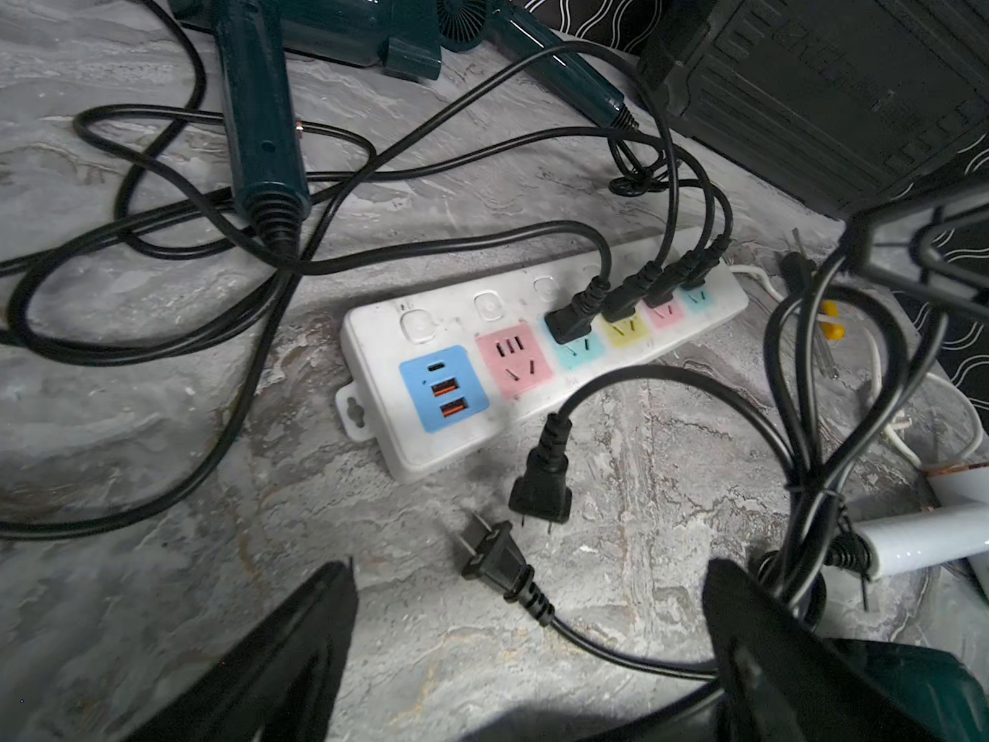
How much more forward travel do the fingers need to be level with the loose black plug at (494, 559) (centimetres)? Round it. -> 6 centimetres
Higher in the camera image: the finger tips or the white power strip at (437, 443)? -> The white power strip at (437, 443)
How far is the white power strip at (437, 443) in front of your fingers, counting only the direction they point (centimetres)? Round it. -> 8 centimetres
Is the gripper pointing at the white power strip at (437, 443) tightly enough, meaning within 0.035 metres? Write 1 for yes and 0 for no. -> 0
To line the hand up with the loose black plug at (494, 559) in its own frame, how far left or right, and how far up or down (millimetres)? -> Left: 17 millimetres, down: 74 millimetres
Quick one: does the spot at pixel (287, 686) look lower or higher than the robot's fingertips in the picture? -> Lower
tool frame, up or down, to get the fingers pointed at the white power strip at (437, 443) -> Down
